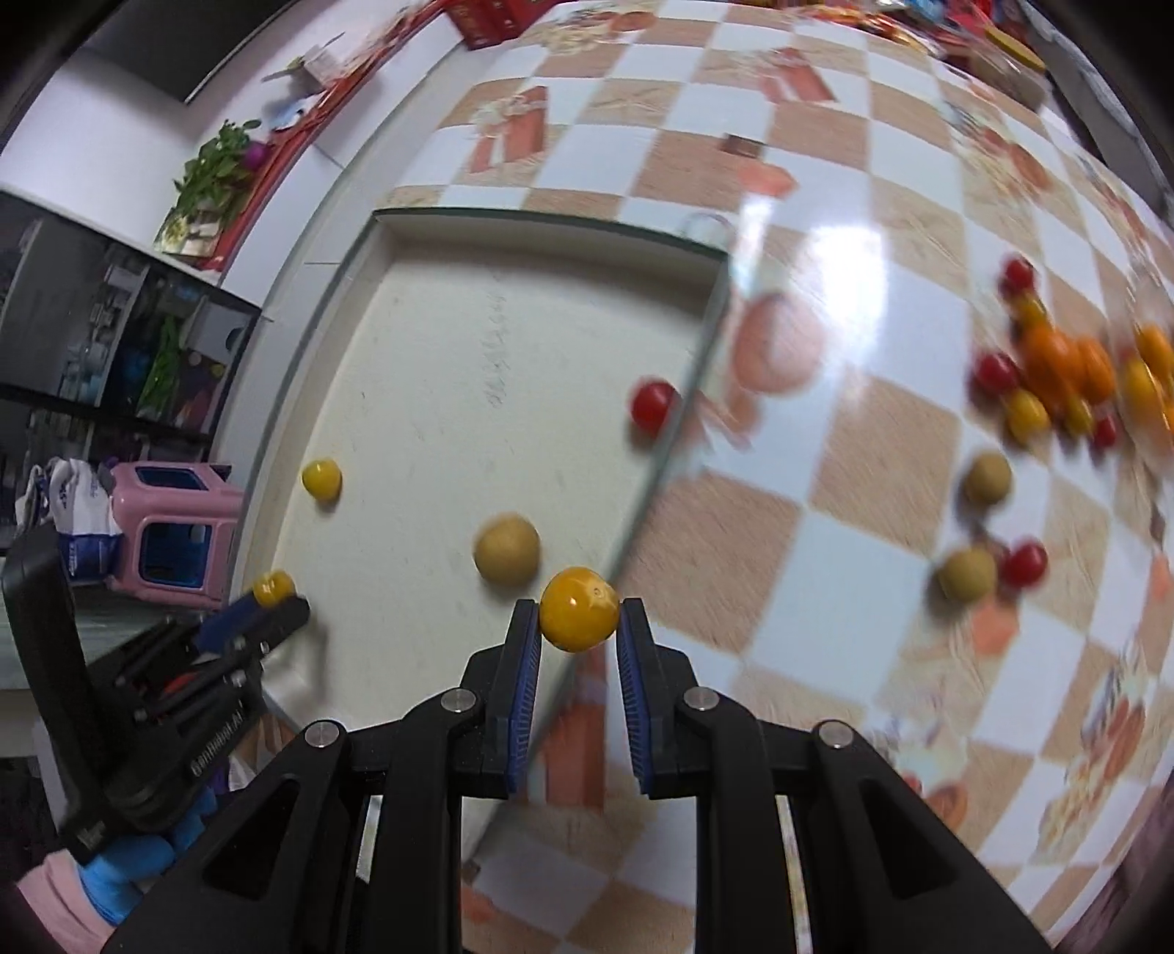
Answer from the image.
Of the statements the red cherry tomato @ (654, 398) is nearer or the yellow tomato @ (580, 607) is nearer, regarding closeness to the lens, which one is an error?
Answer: The red cherry tomato is nearer.
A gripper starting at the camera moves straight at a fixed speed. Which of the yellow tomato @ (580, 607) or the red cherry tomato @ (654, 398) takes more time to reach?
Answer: The red cherry tomato.
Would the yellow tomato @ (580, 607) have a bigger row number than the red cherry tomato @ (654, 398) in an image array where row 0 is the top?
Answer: Yes.
